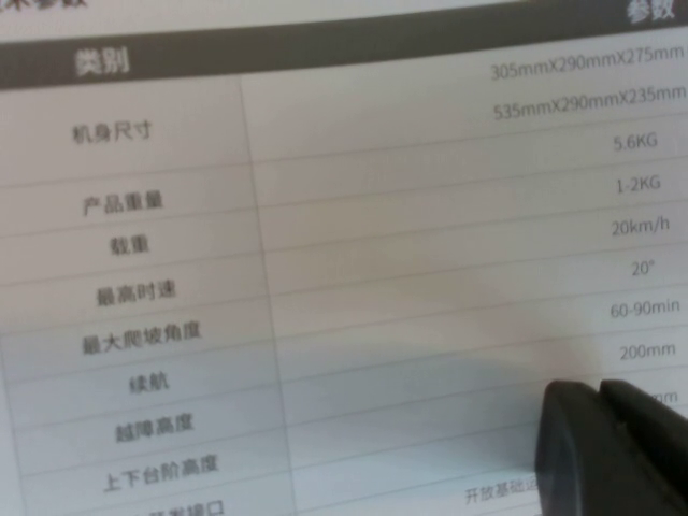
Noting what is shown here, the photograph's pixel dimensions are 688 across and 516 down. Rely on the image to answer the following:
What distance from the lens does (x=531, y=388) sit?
0.387ft

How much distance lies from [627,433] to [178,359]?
0.070 m

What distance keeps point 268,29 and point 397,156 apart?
3.0 centimetres

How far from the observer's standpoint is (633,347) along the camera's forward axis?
0.120 meters

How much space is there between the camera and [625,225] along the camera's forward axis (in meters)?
0.119

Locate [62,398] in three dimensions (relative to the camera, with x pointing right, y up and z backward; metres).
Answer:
(-0.046, -0.022, -0.108)

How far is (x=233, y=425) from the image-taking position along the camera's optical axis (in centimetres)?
11.2

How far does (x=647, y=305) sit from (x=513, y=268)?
27 mm

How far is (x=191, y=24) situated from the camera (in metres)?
0.109

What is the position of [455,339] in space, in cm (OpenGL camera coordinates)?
(2.0, -1.3, -11.6)

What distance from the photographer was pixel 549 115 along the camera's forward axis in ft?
0.383

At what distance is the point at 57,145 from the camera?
10.7 centimetres

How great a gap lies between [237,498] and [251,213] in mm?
49

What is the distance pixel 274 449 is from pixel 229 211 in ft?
0.138

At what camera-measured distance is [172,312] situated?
11.0 cm

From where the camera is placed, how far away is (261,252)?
11.1cm

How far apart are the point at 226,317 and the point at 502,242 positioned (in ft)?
0.166

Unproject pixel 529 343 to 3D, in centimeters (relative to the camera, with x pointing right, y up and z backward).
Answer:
(3.4, -1.4, -11.8)
